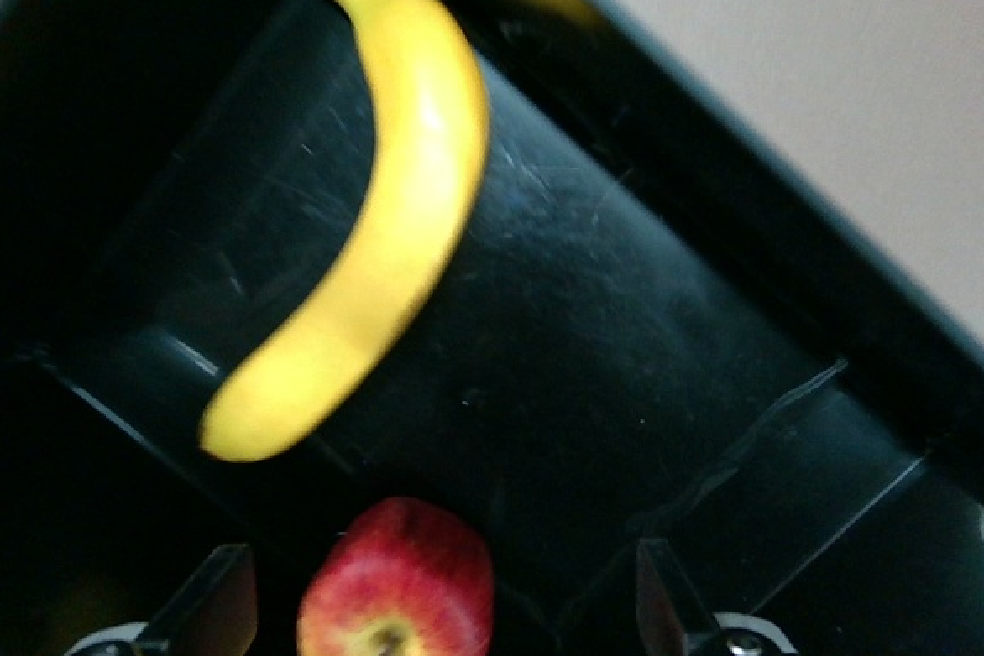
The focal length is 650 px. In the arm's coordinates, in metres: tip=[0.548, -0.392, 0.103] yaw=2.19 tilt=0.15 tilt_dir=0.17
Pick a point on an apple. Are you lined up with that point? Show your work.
Apple: at (393, 631)
Spot straight below the gripper: (482, 401)
Error right in the image ≈ -0.027 m
Error up in the image ≈ -0.059 m
Image right, in the arm's axes = (cos(yaw), sin(yaw)) = (cos(2.19), sin(2.19)) = (-0.580, 0.814)
Image up, in the arm's axes = (-sin(yaw), cos(yaw)) = (-0.814, -0.580)
Move = error right × image right + error up × image up = -0.027 × (-0.580, 0.814) + (-0.059) × (-0.814, -0.580) = (0.064, 0.012) m
Target = tip + move = (0.548, -0.392) + (0.064, 0.012) = (0.612, -0.380) m
Length of the move = √(0.064² + 0.012²) = 0.065 m
Lined up (within 0.02 m)? 0.065 ≥ 0.02, so no
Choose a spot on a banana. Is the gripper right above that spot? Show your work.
Banana: at (420, 64)
Spot straight below the gripper: (482, 401)
Error right in the image ≈ -0.014 m
Error up in the image ≈ 0.128 m
Image right, in the arm's axes = (cos(yaw), sin(yaw)) = (cos(2.19), sin(2.19)) = (-0.580, 0.814)
Image up, in the arm's axes = (-sin(yaw), cos(yaw)) = (-0.814, -0.580)
Move = error right × image right + error up × image up = -0.014 × (-0.580, 0.814) + 0.128 × (-0.814, -0.580) = (-0.096, -0.086) m
Target = tip + move = (0.548, -0.392) + (-0.096, -0.086) = (0.452, -0.478) m
Length of the move = √((-0.096)² + (-0.086)²) = 0.129 m
Lined up (within 0.02 m)? 0.129 ≥ 0.02, so no
